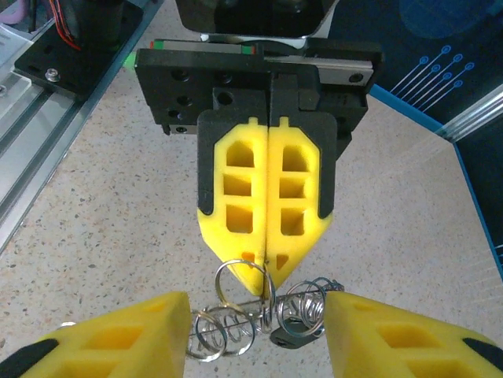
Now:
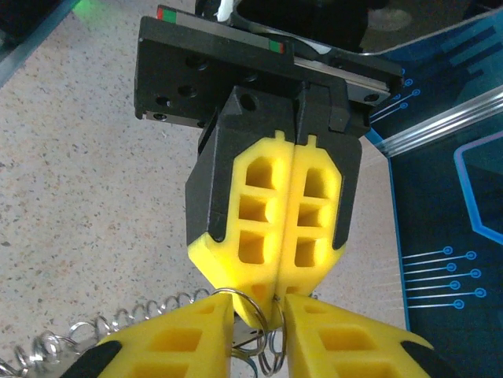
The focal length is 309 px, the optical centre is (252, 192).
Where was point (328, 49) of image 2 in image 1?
moved
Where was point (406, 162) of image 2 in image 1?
[476, 143]
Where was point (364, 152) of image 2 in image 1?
[424, 141]
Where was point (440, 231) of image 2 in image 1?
out of view
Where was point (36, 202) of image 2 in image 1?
[112, 228]
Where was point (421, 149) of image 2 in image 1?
[490, 125]
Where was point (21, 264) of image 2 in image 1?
[106, 283]
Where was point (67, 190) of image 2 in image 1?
[136, 214]
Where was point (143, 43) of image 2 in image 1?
moved
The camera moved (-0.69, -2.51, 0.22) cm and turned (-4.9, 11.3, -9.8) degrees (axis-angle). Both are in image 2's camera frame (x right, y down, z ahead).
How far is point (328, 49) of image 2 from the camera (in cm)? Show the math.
Match in image 1: it moved, so can't triangulate
Depth by eye ≈ 11.4 cm
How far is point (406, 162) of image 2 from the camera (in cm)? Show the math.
Match in image 1: (476, 143)
Lens distortion: small
With the camera's turn undone = (476, 143) rotated by (4.9, -11.3, 9.8) degrees = (402, 153)
Disparity in y = 153 - 162 = -9 px, too small to triangulate
Depth by eye ≈ 82.4 cm
